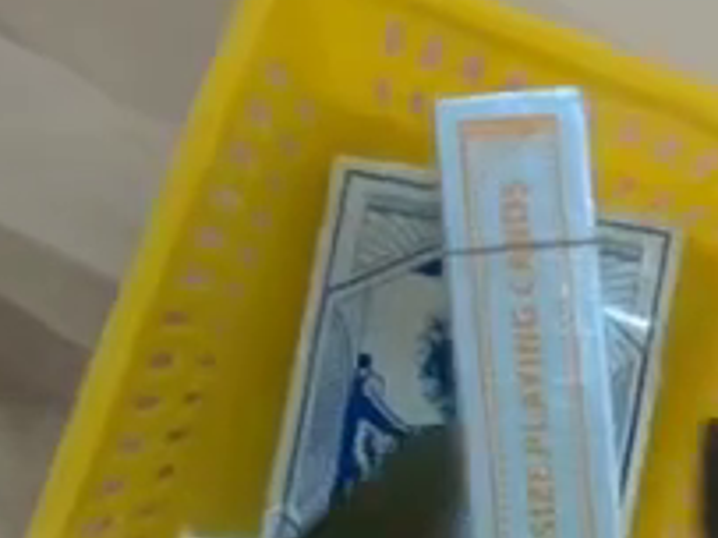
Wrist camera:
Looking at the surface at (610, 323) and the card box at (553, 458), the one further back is the surface at (610, 323).
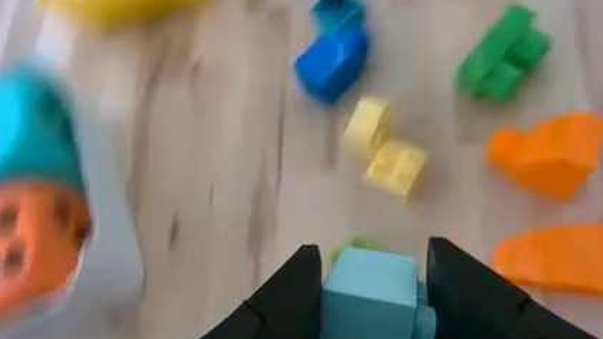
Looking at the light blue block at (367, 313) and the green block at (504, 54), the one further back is the green block.
